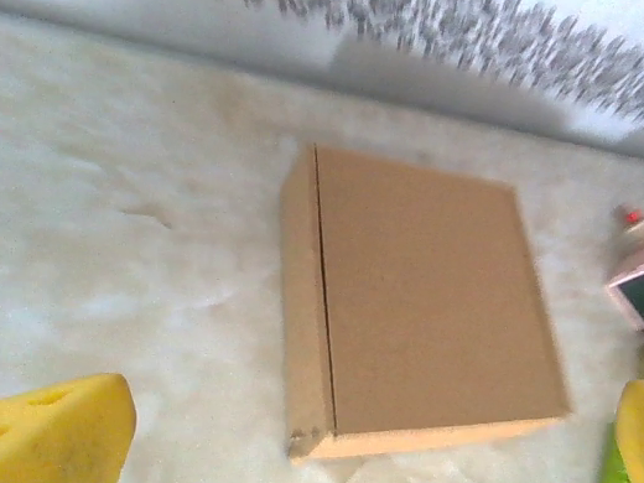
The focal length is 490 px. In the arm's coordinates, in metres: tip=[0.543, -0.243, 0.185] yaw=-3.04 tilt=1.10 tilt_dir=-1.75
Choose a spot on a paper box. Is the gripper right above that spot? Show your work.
Paper box: at (429, 302)
Where the gripper would land: (192, 475)
Gap right in the picture ≈ 0.093 m
Gap up in the picture ≈ 0.084 m
Picture right, in the arm's axes = (cos(yaw), sin(yaw)) = (cos(-3.04), sin(-3.04)) = (-0.995, -0.101)
Picture up, in the arm's axes = (-sin(yaw), cos(yaw)) = (0.101, -0.995)
Move = gap right * picture right + gap up * picture up = 0.093 * (-0.995, -0.101) + 0.084 * (0.101, -0.995) = (-0.084, -0.093) m
Goal = tip + move = (0.543, -0.243) + (-0.084, -0.093) = (0.459, -0.336) m
Distance to move = sqrt((-0.084)^2 + (-0.093)^2) = 0.125 m
Lined up (within 0.02 m)? 0.125 >= 0.02, so no
